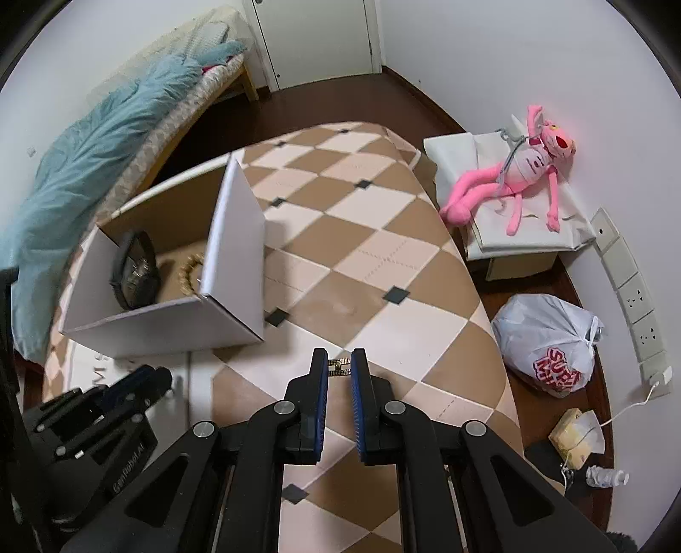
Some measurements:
### I'd like the distance from the camera to pixel (212, 116). [cm] Leave out the unit.
161.5

### Give me the range from the camera to pixel (121, 200). [cm] Leave out the unit.
42.8

### Does pixel (320, 480) or pixel (372, 290) sit farther from the camera?
pixel (372, 290)

### Identify whichever of pixel (183, 296) and pixel (553, 320) lies farther from the camera.
pixel (553, 320)

### How far is pixel (171, 461) from me, looking through this camera, in cm? Leave out the unit.
5.0

